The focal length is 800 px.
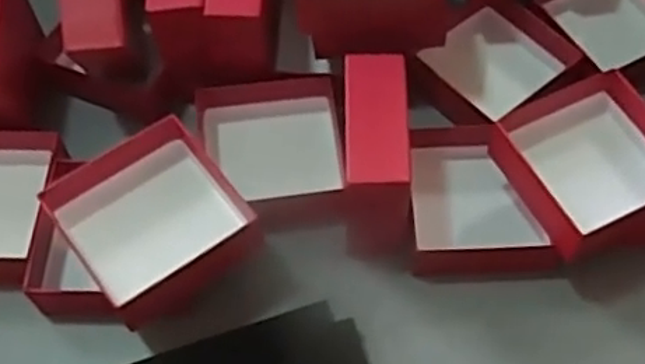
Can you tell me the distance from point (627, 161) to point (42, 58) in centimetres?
38.3

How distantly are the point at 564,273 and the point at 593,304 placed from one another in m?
0.025

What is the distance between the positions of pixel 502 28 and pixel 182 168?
0.257 m

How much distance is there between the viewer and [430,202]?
20.14 inches

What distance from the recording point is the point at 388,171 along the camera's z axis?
1.408 feet

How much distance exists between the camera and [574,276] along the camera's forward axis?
1.570ft

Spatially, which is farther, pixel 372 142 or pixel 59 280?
pixel 59 280

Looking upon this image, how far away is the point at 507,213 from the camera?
50.8cm

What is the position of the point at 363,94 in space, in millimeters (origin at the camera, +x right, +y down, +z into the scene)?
(23, -48, 449)

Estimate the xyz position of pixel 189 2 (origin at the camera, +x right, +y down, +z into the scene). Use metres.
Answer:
(-0.078, -0.107, 0.490)

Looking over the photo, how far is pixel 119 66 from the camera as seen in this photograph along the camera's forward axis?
1.841 ft

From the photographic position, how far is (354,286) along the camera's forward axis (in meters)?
0.475

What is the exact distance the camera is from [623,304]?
0.470 meters

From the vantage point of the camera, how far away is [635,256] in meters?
0.481

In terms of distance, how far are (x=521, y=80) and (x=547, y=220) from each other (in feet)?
0.473

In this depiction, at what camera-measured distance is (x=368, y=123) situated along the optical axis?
43.9 centimetres

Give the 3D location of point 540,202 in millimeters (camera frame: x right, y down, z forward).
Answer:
(126, 12, 451)

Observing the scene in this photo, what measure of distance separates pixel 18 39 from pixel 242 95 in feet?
0.456

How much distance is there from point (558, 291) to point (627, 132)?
10.8cm
